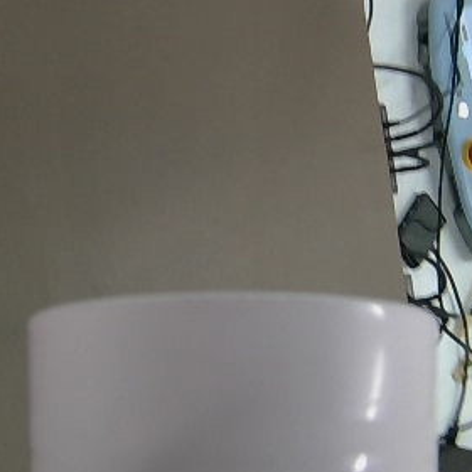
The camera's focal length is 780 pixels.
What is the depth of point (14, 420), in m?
0.481
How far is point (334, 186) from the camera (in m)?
0.616
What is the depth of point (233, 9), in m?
0.548
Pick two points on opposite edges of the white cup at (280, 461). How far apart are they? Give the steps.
Physical span: about 6.4 cm
Endpoints: (34, 461), (435, 461)
Span in pixels = 435 - 34 = 401 px
